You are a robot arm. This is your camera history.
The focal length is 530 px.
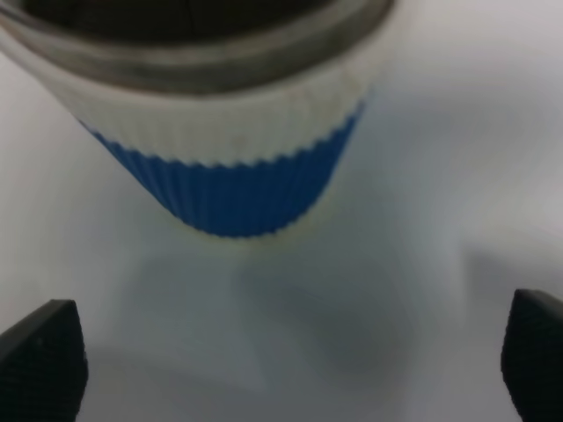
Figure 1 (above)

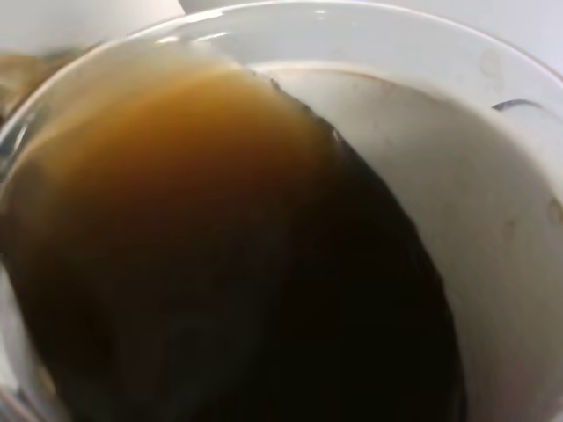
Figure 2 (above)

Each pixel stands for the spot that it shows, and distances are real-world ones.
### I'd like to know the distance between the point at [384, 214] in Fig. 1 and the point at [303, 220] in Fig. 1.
2.9 cm

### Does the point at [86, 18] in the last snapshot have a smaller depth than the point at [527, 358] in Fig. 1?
no

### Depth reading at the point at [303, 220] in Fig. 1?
18.9 cm

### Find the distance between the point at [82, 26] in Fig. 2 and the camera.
31.1 cm

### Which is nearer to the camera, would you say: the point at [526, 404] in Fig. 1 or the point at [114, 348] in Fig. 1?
the point at [526, 404] in Fig. 1

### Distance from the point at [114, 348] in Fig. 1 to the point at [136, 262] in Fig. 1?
2.9 cm

